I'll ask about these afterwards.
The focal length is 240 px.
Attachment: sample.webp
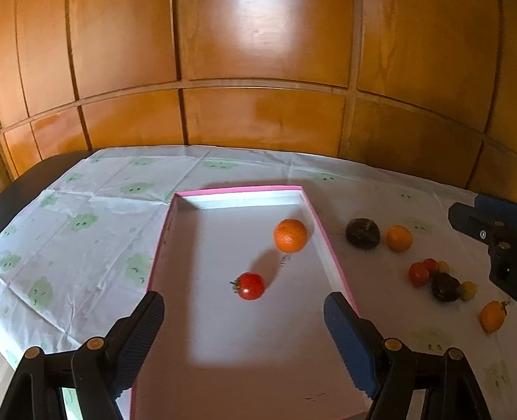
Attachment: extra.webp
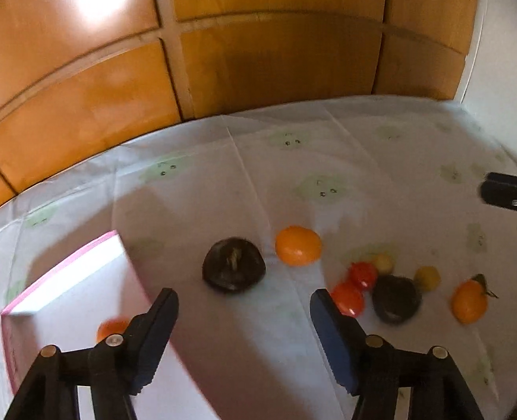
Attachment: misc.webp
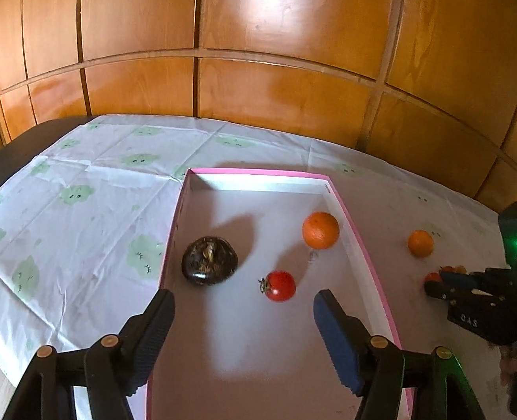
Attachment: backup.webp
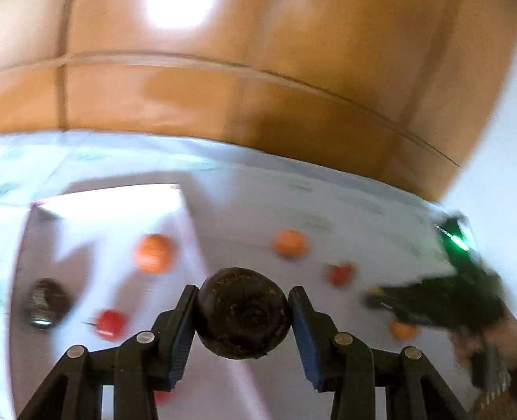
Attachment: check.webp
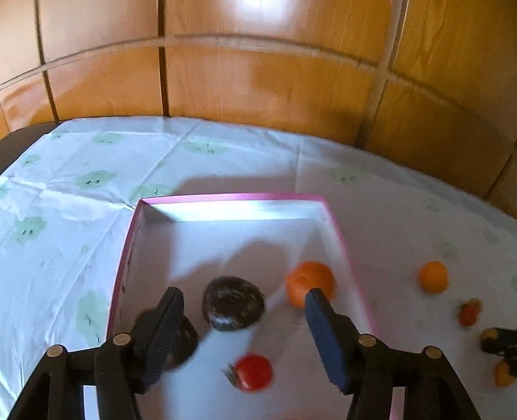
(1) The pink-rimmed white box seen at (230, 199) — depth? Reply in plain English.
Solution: The depth is 9.1 in.
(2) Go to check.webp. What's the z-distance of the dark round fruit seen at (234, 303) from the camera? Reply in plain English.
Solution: Close to 6.1 in.
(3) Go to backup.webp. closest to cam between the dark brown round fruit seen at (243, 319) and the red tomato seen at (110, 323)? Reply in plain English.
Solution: The dark brown round fruit, by the look of it.
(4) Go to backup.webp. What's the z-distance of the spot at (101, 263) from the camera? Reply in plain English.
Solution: Around 8.1 in.
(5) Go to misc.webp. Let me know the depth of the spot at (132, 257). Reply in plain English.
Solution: I'd say 8.6 in.
